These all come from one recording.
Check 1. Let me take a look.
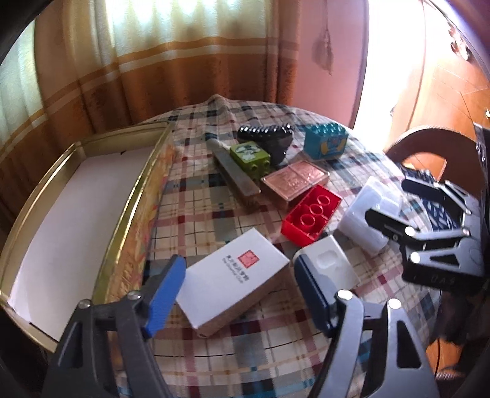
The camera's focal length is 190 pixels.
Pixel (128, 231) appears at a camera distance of 0.115 meters.
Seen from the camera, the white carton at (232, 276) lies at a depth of 0.113 meters.
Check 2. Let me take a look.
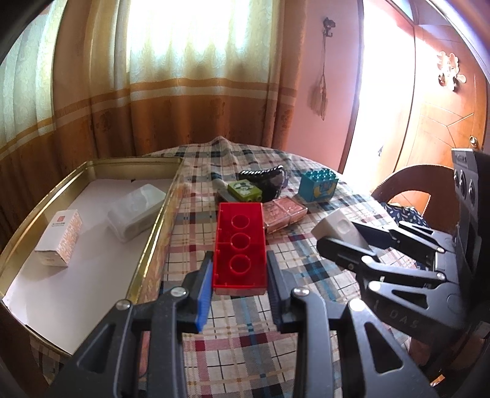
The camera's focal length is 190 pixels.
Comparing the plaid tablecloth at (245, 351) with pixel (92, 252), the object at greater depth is pixel (92, 252).
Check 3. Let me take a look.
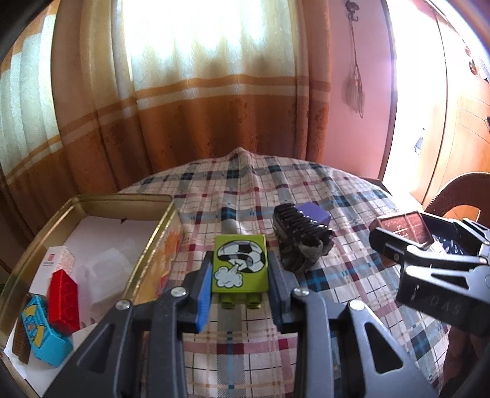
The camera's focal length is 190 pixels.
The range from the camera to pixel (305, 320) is 0.061 meters.
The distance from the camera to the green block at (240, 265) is 0.102 meters.
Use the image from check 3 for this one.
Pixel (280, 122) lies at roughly 0.548 meters from the camera.
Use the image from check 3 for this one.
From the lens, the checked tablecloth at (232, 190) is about 0.285 meters away.
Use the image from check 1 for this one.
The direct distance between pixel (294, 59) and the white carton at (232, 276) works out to 0.671 meters.
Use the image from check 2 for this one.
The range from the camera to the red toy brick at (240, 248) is 0.117 meters.
